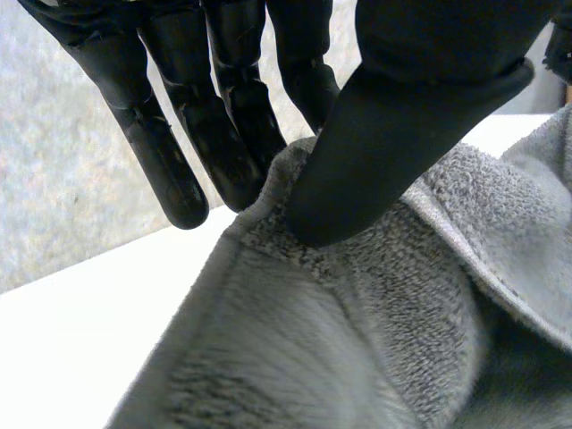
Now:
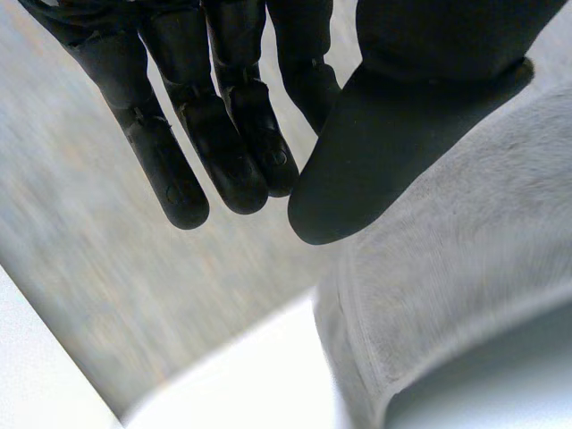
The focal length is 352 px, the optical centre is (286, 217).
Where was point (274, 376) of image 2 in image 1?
[35, 329]
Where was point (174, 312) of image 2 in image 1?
out of view
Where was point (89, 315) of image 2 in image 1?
out of view
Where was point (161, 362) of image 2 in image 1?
out of view
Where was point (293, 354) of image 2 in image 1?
[67, 308]
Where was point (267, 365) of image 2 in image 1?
[35, 317]
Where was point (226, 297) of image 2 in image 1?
[11, 240]
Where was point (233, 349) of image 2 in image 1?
[8, 298]
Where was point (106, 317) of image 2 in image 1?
out of view
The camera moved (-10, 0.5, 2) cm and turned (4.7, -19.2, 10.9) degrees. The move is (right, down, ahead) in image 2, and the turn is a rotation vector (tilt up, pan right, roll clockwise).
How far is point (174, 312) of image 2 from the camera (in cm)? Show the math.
In image 1: out of view, so can't triangulate
Depth ≈ 58.6 cm
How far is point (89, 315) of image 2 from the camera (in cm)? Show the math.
In image 1: out of view, so can't triangulate
Depth ≈ 56.0 cm
